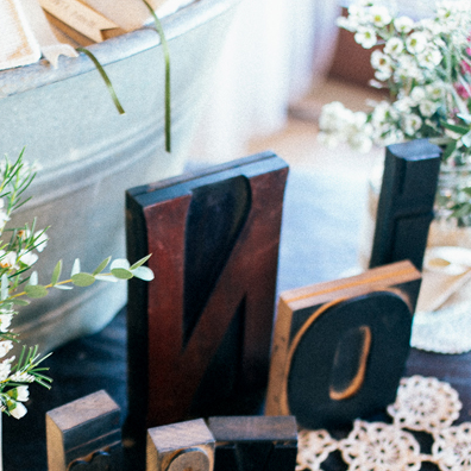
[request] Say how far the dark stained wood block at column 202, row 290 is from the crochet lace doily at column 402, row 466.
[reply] around 0.161 metres
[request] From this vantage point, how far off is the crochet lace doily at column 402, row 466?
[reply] around 0.828 metres
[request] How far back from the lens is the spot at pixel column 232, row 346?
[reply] around 0.861 metres
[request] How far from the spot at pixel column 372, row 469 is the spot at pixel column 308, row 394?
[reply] around 0.059 metres
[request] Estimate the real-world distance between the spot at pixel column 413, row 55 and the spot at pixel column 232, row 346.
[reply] around 0.216 metres
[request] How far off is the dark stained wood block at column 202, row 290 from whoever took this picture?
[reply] around 0.825 metres
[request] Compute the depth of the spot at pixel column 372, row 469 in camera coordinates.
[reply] around 0.827 metres
